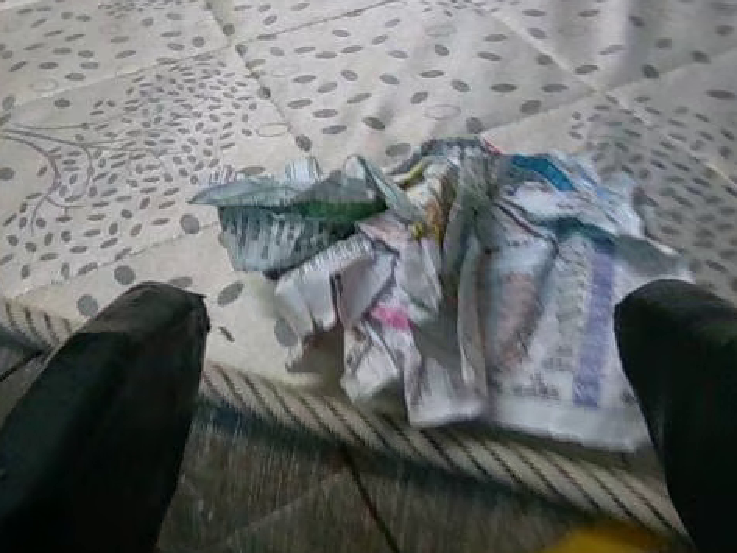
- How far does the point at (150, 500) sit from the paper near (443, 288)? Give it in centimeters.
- About 7.2 cm
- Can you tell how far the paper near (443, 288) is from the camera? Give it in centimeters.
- About 13.1 cm
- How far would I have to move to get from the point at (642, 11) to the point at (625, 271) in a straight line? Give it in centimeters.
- About 15.8 cm
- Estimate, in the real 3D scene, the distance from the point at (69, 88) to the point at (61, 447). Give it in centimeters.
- About 22.4 cm
